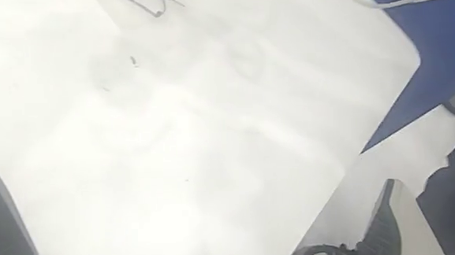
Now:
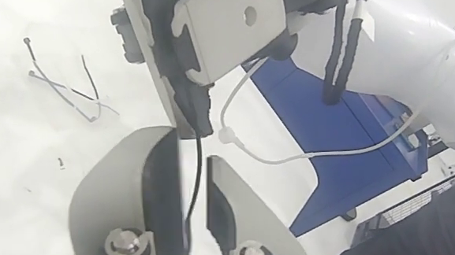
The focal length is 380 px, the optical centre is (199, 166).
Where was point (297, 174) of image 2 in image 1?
[398, 55]
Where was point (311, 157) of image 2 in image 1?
[414, 36]
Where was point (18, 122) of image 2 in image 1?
[84, 24]
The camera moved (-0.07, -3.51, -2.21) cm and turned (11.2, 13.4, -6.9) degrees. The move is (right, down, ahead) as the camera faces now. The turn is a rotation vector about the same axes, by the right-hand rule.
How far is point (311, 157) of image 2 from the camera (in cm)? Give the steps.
Match in image 1: (414, 36)
Lens distortion: too large to triangulate
Estimated depth: about 79.0 cm
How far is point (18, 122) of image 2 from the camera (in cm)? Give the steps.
Match in image 1: (84, 24)
Lens distortion: small
Corrected for the turn = (84, 24) rotated by (-11.2, -13.4, 6.9) degrees = (3, 76)
Shift in y = 76 - 122 = -46 px
Pixels from centre = 76 - 166 = -90 px
Depth = (focal length * move down - pixels from centre * move ahead) / shift = (380 * (-3.51) - (-90) * (-2.21)) / (-46) = (-1333.8 - 198.9) / (-46) = -1532.7 / (-46) = 33.3 cm
